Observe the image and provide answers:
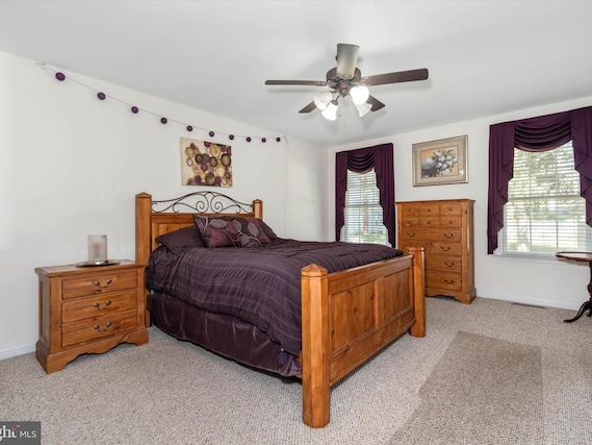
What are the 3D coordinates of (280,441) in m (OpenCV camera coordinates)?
(-0.07, 1.06, 1.54)

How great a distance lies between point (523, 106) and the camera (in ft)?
12.4

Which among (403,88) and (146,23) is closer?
(146,23)

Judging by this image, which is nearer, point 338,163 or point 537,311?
point 537,311

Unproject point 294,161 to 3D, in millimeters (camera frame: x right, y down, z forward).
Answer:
(-11, -1001, 5189)

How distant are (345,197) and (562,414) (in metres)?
4.23

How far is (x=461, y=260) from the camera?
3961 mm

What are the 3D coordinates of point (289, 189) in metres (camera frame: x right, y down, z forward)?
(-0.09, -0.53, 5.11)

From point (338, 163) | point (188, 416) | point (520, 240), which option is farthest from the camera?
point (338, 163)

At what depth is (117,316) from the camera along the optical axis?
259cm

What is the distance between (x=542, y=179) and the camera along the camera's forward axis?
12.5 ft

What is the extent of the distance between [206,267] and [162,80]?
1917mm

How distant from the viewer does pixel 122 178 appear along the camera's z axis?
3229 millimetres

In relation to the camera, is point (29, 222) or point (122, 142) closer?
point (29, 222)

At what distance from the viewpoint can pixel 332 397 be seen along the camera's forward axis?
1.92m

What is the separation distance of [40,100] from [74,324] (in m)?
1.89

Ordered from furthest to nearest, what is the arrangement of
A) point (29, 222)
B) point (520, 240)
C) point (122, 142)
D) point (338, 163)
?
point (338, 163), point (520, 240), point (122, 142), point (29, 222)

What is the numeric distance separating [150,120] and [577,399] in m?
4.18

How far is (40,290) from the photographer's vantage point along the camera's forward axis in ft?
8.21

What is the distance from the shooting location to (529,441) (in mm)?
1505

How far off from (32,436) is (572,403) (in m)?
2.83

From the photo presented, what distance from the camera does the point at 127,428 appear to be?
1.65 metres

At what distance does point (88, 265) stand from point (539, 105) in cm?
501
